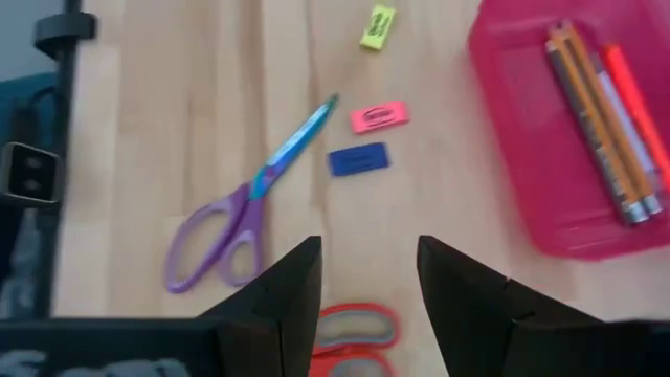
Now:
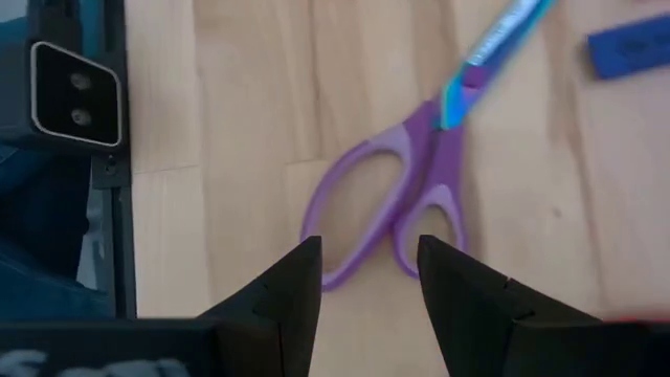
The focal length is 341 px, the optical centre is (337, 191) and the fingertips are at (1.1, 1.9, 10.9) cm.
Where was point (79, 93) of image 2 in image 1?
[32, 170]
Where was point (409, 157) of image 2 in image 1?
[231, 214]
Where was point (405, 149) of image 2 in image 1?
[230, 210]
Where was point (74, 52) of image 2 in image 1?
[34, 146]
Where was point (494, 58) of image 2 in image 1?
[281, 162]
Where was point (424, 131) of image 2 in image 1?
[241, 200]
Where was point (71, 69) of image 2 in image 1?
[30, 156]
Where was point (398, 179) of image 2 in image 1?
[224, 227]
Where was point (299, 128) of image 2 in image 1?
[174, 195]
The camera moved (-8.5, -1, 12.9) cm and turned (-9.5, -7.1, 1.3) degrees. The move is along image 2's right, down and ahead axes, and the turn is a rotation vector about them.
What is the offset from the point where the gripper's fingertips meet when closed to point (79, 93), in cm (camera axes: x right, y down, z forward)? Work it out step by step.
Match in image 1: (32, 170)
Lens distortion: small, but the parallax is too slight for a reliable depth
Depth by eye ≈ 16.5 cm
Right of the camera ≈ -12.7 cm
Down from the camera ≈ -4.8 cm
From the fingertips = (right, down, depth) - fingertips = (-12.7, -4.8, 16.5) - (1.1, 1.9, 10.9) = (-13.8, -6.7, 5.6) cm
Between the fingers? no
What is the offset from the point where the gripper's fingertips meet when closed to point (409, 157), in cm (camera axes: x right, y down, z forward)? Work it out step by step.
Match in image 1: (231, 214)
Lens distortion: small
Without the rotation = (231, 214) rotated by (9.5, 7.1, -1.3) degrees = (276, 159)
Parallax in x = 276 - 409 = -133 px
Pixels from centre = 276 - 337 = -61 px
Depth = (focal length · move right - pixels from centre · move ahead) / parallax = (341 · (-8.5) - (-61) · 12.9) / (-133) = (-2898.5 - (-786.9)) / (-133) = -2111.6 / (-133) = 15.9 cm
Right of the camera = (x - centre x) · depth / focal length = (409 - 337) · 15.9 / 341 = 3.4 cm
Down from the camera = (y - centre y) · depth / focal length = (157 - 191) · 15.9 / 341 = -1.6 cm
From the fingertips = (right, down, depth) - fingertips = (3.4, -1.6, 15.9) - (1.1, 1.9, 10.9) = (2.3, -3.5, 5.0) cm
Between the fingers? no
